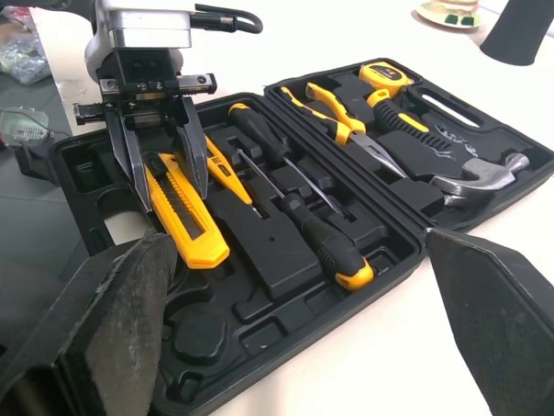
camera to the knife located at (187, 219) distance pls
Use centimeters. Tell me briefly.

22.4 centimeters, roughly.

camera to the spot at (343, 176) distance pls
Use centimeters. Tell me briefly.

28.3 centimeters, roughly.

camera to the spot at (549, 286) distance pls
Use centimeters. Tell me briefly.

6.4 centimeters, roughly.

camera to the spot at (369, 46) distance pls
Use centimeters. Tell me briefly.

52.2 centimeters, roughly.

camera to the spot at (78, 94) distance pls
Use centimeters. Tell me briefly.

36.8 centimeters, roughly.

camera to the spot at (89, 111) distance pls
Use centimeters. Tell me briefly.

24.1 centimeters, roughly.

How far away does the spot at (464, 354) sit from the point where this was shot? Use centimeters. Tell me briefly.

8.2 centimeters from the camera.

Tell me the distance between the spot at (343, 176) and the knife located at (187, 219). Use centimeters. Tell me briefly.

approx 12.7 centimeters

